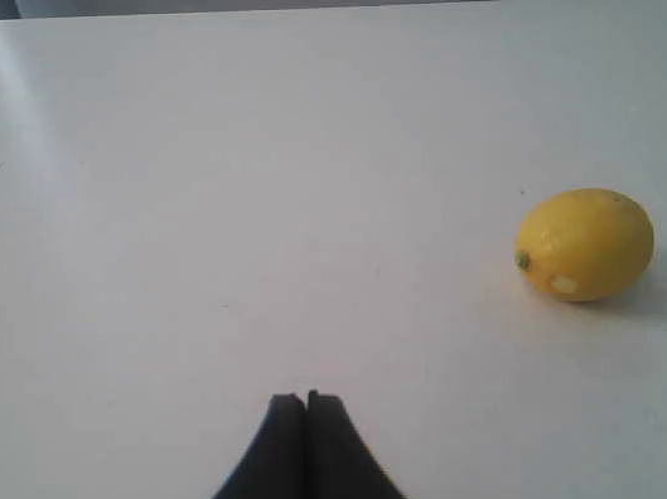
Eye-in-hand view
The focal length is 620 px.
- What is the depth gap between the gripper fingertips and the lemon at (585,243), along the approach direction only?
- approximately 0.172m
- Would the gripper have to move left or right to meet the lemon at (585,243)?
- right
